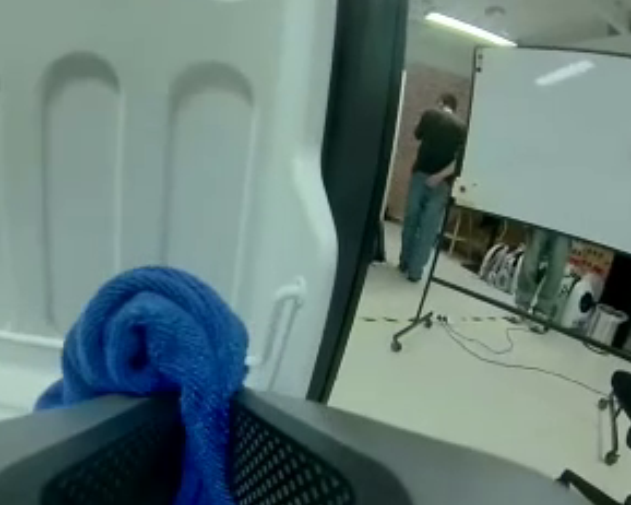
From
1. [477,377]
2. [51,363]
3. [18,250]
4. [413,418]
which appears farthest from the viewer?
[477,377]

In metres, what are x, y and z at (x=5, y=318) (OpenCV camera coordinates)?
(-0.162, 0.040, 0.125)

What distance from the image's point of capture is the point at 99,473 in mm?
57

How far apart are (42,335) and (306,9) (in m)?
0.20

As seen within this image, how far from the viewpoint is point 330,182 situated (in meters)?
0.14

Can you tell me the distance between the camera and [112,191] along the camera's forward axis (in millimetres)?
125

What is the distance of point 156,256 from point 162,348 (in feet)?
0.22

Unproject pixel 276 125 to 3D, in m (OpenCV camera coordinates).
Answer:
(-0.015, -0.054, 0.136)

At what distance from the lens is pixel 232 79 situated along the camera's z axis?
0.13 metres

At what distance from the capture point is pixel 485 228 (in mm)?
4049

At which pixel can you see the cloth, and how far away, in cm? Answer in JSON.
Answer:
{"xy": [160, 350], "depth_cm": 8.8}

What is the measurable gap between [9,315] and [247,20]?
7.58 inches

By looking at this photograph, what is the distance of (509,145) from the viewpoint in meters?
1.68

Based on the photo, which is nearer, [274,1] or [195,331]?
[195,331]

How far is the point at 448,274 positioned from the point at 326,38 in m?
3.94

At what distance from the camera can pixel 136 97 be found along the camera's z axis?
0.378 ft

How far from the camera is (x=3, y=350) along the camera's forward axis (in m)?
0.13

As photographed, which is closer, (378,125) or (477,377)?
(378,125)
